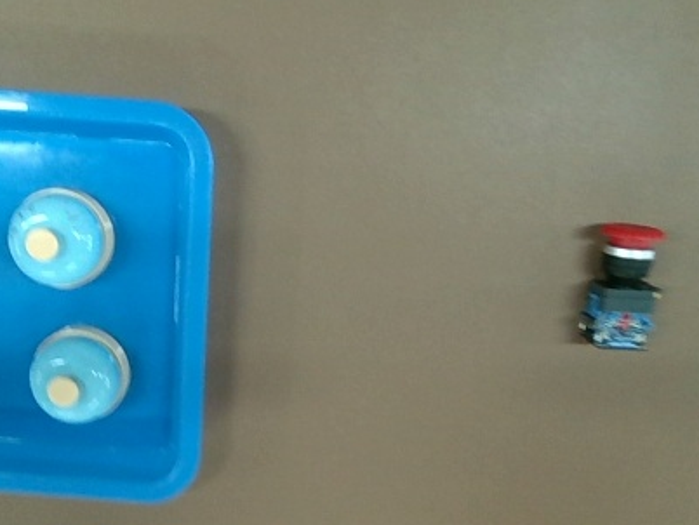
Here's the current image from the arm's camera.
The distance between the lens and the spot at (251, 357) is 45.6 centimetres.
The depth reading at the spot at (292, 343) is 45.6 centimetres.
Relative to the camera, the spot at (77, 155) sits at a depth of 43.0 centimetres.
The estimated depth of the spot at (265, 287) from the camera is 45.0 centimetres.
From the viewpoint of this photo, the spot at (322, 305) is 45.4 centimetres away.
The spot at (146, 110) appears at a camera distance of 39.8 centimetres.
